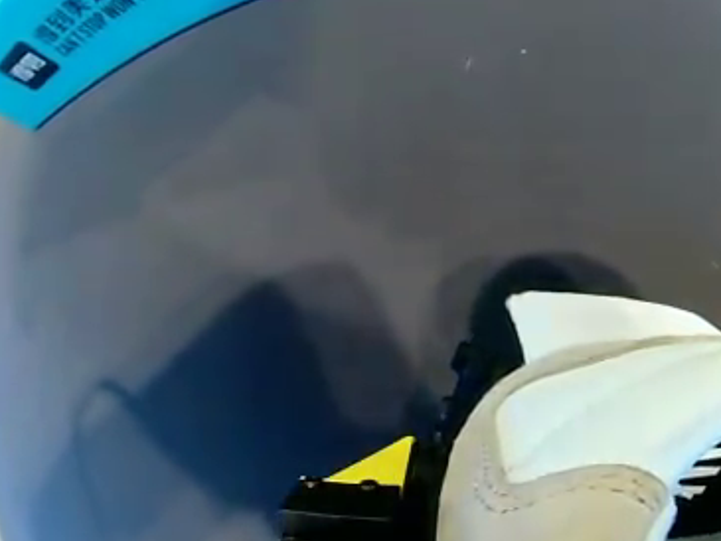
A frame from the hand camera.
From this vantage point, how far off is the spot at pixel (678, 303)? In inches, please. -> 5.2
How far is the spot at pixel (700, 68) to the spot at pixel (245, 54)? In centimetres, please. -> 25.5
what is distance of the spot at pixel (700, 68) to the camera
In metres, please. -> 0.136
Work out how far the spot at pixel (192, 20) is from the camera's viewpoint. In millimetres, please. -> 249
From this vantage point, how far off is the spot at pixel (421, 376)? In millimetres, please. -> 164
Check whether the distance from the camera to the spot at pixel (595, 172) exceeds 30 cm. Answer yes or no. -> no
